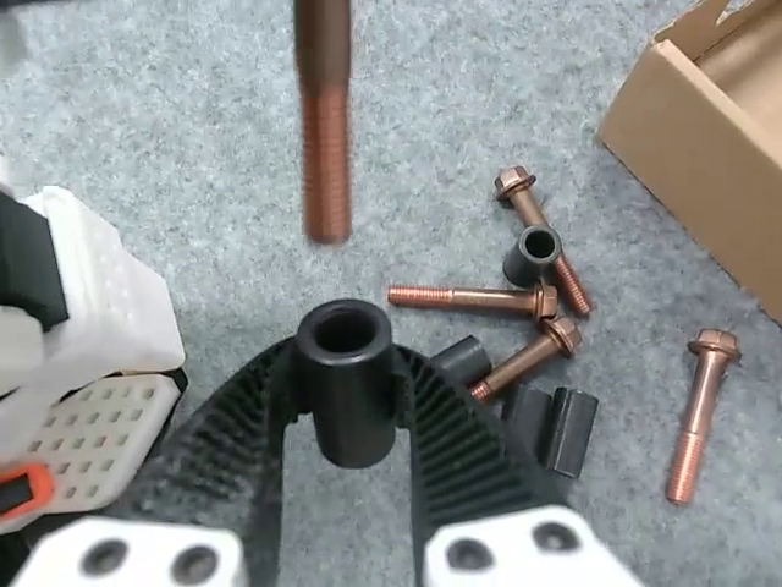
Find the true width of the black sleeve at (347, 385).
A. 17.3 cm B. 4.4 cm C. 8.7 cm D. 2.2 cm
D
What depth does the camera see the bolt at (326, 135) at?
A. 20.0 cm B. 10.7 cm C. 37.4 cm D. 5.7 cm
B
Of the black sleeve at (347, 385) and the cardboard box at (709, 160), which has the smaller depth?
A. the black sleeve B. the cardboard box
A
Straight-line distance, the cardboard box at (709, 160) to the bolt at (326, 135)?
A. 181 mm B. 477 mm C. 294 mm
A
